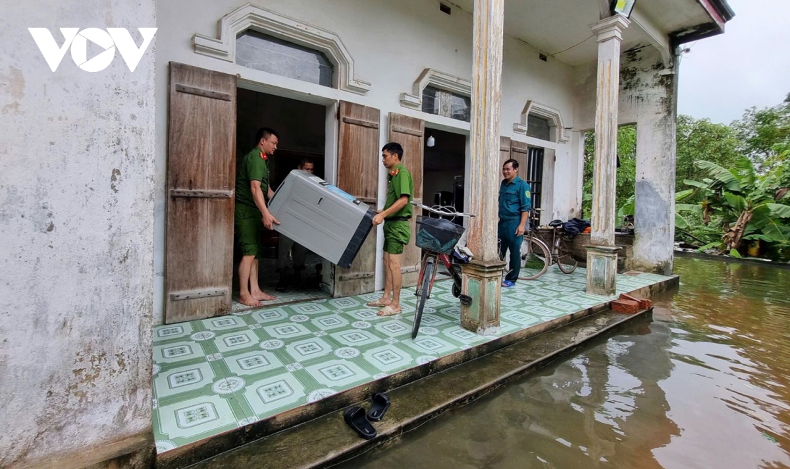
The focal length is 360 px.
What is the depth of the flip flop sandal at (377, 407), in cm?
205.9
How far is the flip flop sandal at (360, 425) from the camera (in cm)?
190.4
